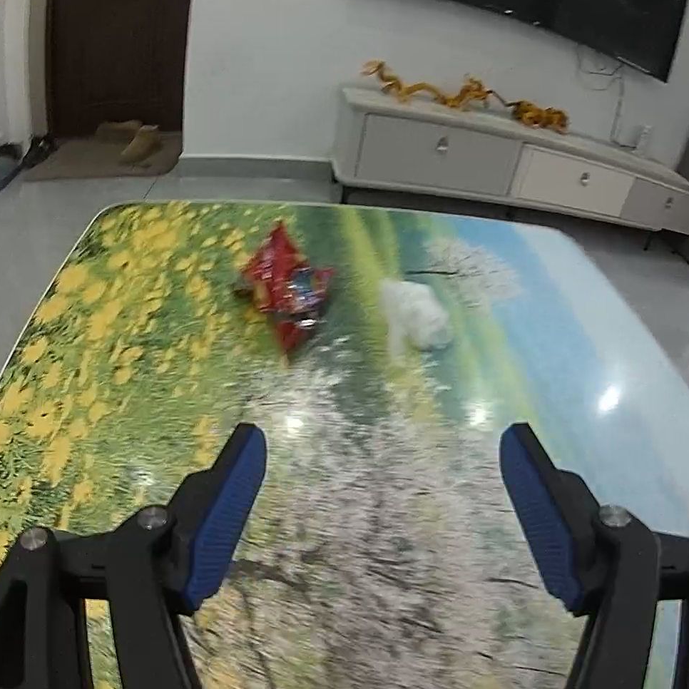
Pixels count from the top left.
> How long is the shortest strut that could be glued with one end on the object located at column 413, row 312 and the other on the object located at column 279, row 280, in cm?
4.8
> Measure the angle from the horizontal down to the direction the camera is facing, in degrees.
43
